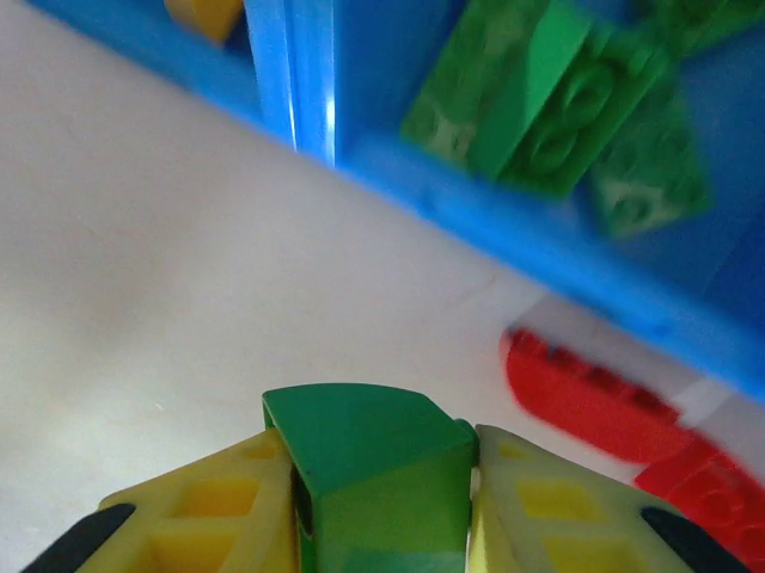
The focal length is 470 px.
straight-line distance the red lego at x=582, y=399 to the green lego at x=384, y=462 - 4.1 inches
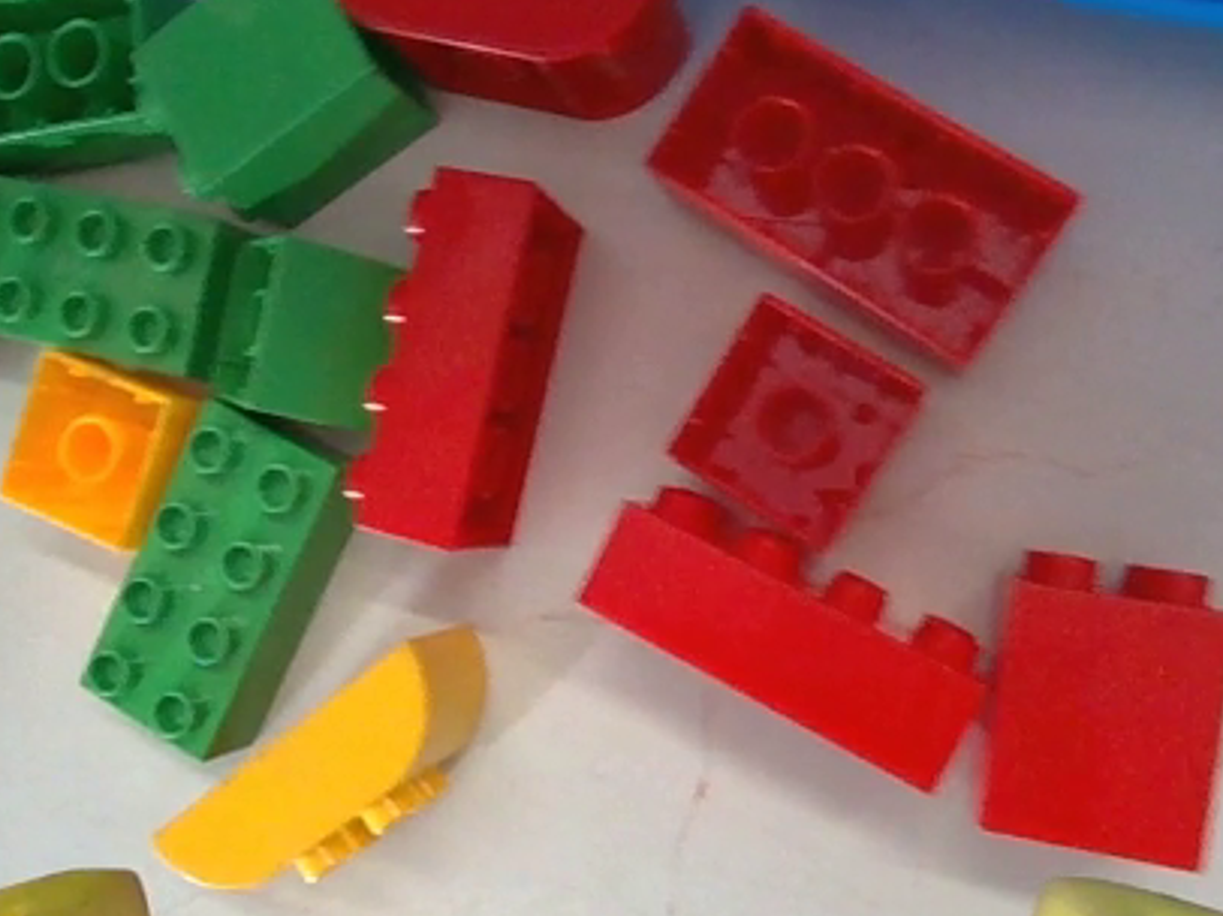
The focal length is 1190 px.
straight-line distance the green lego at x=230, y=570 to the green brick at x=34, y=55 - 4.4 inches
